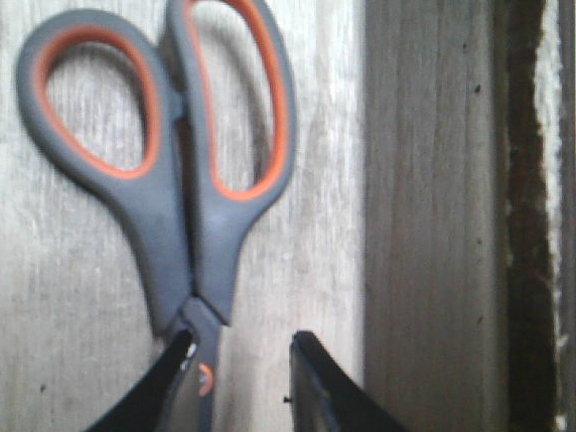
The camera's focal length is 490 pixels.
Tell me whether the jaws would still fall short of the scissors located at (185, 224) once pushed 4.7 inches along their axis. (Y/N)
N

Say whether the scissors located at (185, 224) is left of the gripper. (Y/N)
Y

